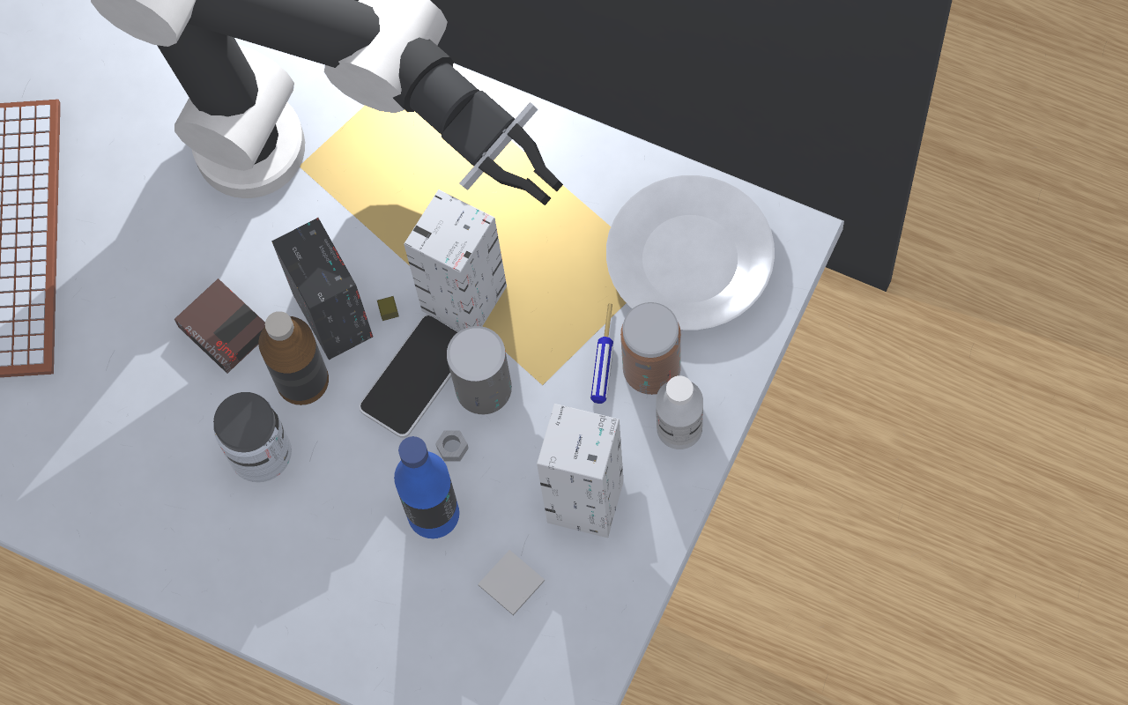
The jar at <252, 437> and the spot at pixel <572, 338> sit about 0.40m from each other.
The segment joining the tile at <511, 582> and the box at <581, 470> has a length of 0.24m.
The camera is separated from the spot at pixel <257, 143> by 2.78m.
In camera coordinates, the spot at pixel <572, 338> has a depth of 2.81m.
